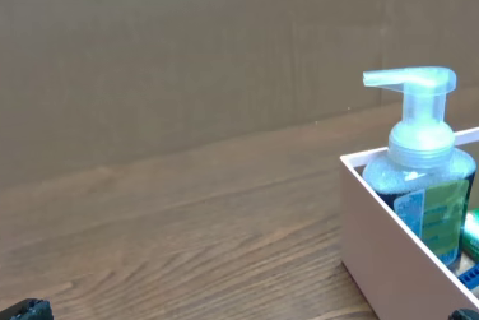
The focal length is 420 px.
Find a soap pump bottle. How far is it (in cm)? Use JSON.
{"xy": [419, 176], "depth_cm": 27.8}
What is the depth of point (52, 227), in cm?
47.9
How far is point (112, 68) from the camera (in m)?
0.553
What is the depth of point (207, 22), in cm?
55.7
